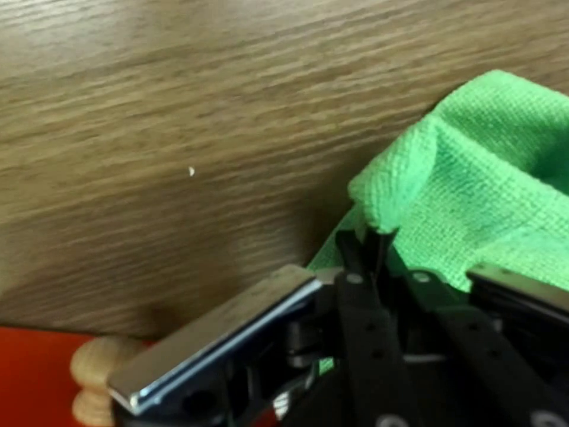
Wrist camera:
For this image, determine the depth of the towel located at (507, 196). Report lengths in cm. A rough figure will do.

16 cm

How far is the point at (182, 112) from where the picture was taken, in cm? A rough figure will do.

17 cm

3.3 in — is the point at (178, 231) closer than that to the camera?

No

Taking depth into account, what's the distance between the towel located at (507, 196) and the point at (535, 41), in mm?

77 mm

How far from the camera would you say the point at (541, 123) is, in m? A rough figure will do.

0.18 m

